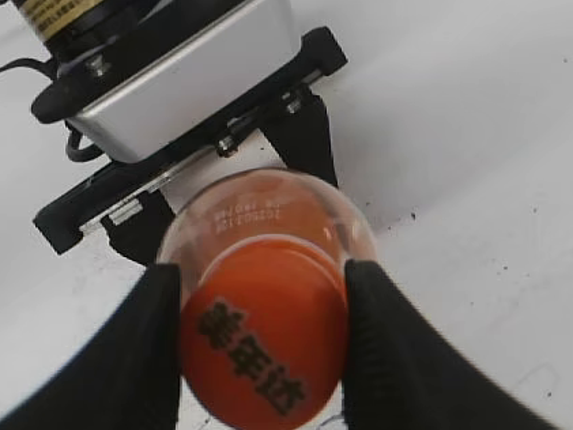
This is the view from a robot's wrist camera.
Give me the range from the camera to the point at x=244, y=147. Give it in cm.
Answer:
35.3
How far into the scene is the cap @ x=262, y=339, counting from the camera? Give it in cm.
Answer:
11.1
depth check: the point at x=528, y=195 vs the point at x=153, y=26, which is farther
Answer:
point at x=528, y=195
Of the two, the point at x=528, y=86 and the point at x=70, y=387, which one is farther back?
Answer:
point at x=528, y=86
